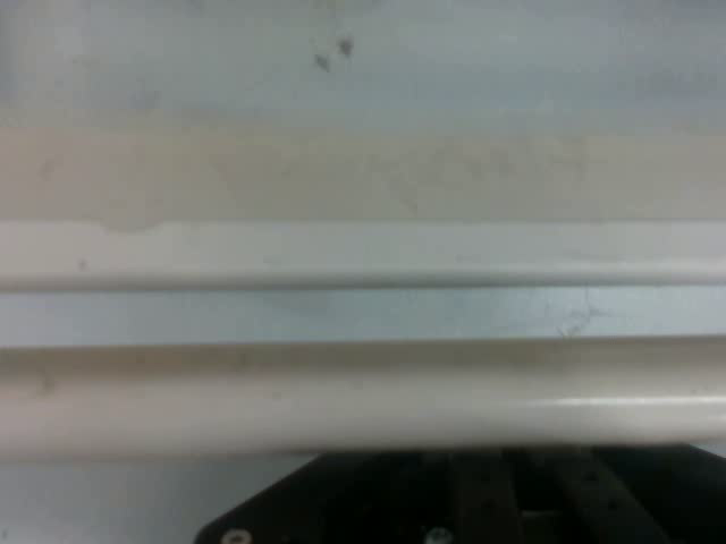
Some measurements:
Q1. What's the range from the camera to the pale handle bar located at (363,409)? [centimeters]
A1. 14.3 centimeters

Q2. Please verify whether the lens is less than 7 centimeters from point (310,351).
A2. no

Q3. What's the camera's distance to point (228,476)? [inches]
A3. 9.8 inches

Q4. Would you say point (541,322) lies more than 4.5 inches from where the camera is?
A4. yes

